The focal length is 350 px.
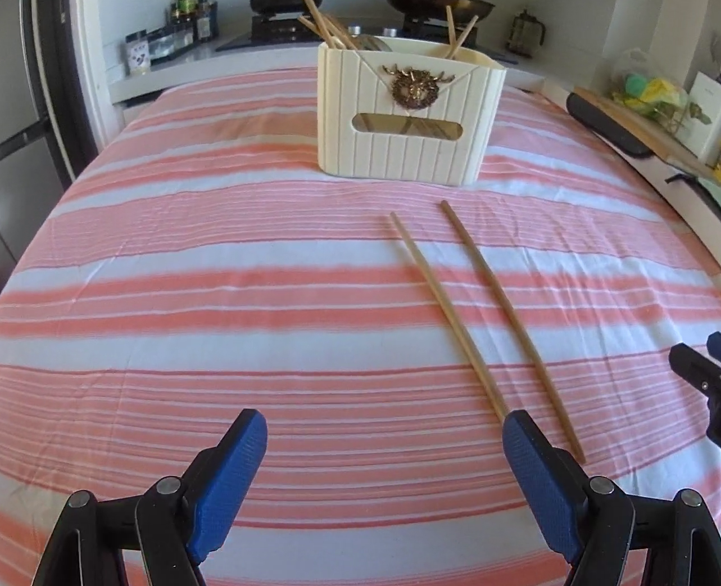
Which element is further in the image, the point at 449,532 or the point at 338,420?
the point at 338,420

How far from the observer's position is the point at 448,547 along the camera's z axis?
0.401ft

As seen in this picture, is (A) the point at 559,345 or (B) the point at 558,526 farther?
(A) the point at 559,345

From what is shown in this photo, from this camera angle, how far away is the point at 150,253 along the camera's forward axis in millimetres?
240

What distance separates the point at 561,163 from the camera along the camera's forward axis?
0.391 meters

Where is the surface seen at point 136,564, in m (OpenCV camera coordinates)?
(-0.113, 0.126, 0.102)

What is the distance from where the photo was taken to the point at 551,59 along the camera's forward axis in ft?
2.774

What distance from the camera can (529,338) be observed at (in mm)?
201

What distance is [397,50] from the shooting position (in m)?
0.314

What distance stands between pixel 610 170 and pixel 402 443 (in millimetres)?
525

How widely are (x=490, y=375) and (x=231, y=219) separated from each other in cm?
22.6

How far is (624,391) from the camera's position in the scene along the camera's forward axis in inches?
7.00

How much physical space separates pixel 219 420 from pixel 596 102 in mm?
786

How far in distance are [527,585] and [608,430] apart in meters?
0.107

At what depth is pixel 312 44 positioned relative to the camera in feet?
2.002

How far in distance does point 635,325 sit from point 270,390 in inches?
10.89

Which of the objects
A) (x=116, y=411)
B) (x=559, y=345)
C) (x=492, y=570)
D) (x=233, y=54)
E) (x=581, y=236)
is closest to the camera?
(x=492, y=570)

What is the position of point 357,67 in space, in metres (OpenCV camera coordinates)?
(-0.006, -0.181, 0.236)

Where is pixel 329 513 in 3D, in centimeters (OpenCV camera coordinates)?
(-1.5, 9.9, 13.4)

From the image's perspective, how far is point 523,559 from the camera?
0.376ft

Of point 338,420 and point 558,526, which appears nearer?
point 558,526

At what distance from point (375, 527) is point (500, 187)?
0.323m

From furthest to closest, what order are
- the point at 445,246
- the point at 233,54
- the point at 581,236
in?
the point at 233,54 → the point at 581,236 → the point at 445,246
